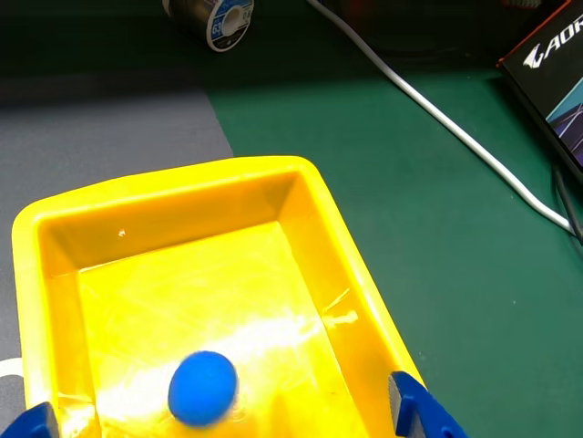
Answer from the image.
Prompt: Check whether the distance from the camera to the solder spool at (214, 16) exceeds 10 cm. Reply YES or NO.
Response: YES

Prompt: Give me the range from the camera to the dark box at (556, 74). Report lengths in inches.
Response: 12.6 in from the camera.

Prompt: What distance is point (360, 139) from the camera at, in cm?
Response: The camera is 28.5 cm from point (360, 139).

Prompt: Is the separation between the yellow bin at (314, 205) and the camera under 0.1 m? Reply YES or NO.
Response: NO

